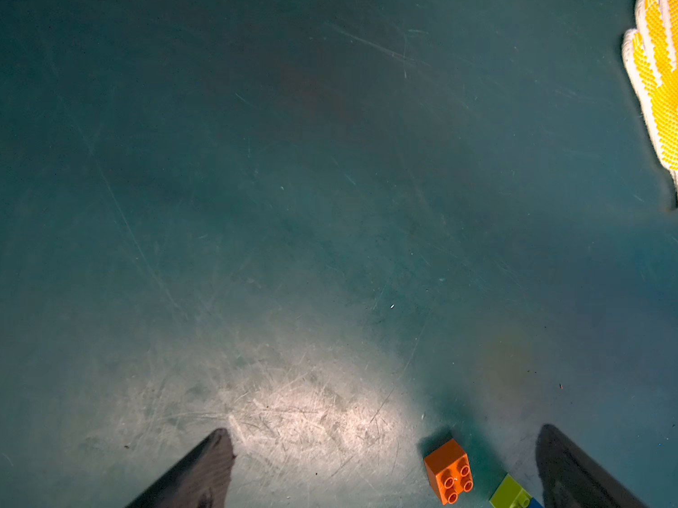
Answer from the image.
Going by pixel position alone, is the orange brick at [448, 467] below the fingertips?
yes
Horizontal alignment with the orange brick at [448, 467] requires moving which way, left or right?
right
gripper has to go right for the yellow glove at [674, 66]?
yes
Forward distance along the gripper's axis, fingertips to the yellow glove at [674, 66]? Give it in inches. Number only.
10.6
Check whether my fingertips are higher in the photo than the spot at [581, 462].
yes
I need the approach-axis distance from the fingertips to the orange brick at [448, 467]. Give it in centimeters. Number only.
8.1
